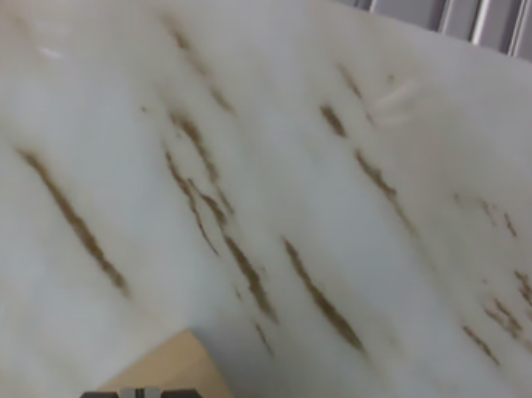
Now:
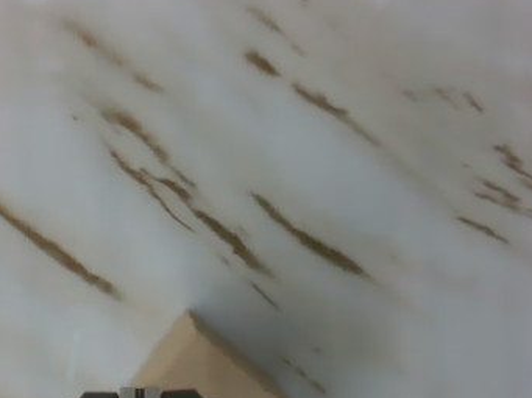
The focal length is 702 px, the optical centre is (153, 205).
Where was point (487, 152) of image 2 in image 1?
[507, 275]
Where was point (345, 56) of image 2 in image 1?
[410, 142]
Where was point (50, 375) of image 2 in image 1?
[34, 346]
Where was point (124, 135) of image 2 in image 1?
[183, 141]
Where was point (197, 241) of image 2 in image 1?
[218, 265]
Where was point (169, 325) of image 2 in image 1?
[165, 337]
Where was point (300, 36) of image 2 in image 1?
[376, 108]
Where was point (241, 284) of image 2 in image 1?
[244, 320]
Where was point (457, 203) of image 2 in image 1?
[466, 312]
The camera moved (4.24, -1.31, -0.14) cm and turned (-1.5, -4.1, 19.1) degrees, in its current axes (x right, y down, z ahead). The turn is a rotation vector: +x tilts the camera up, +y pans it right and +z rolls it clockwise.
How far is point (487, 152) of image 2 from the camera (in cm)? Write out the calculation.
In image 1: (507, 275)
Lens distortion: small
Corrected for the turn = (507, 275) rotated by (1.5, 4.1, -19.1) degrees = (572, 126)
Disparity in x = 572 − 487 = 85 px
Pixels from centre = 572 − 153 = 419 px
Depth = (focal length × move right − pixels from centre × move ahead) ÷ disparity = (702 × 4.24 − 419 × (-0.14)) ÷ 85 = (2976.48 − (-58.66)) ÷ 85 = 3035.14 ÷ 85 = 35.7 cm
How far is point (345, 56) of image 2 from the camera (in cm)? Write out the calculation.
In image 1: (410, 142)
Lens distortion: small
Corrected for the turn = (410, 142) rotated by (1.5, 4.1, -19.1) degrees = (429, 30)
Disparity in x = 429 − 345 = 84 px
Pixels from centre = 429 − 153 = 276 px
Depth = (focal length × move right − pixels from centre × move ahead) ÷ disparity = (702 × 4.24 − 276 × (-0.14)) ÷ 84 = (2976.48 − (-38.64)) ÷ 84 = 3015.12 ÷ 84 = 35.9 cm
